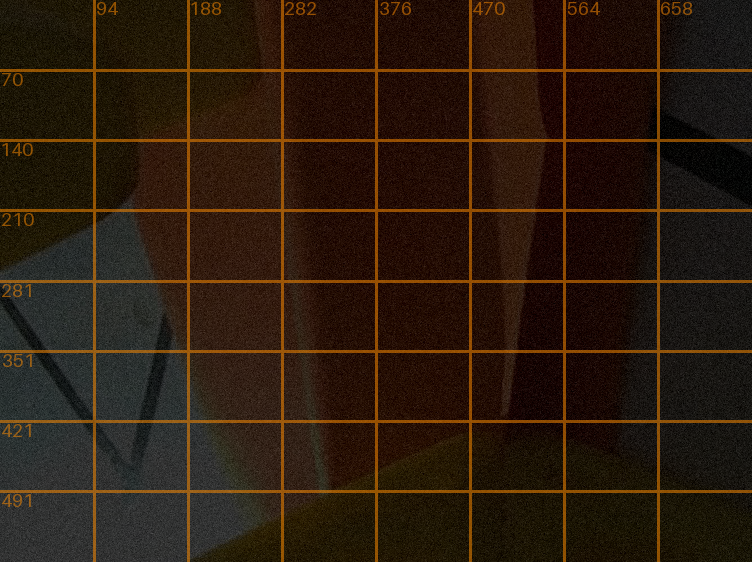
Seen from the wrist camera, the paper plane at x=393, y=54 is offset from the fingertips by 12 millimeters to the left.
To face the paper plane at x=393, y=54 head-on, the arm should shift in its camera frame up.
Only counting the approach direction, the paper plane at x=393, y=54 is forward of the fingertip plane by 26 millimeters.
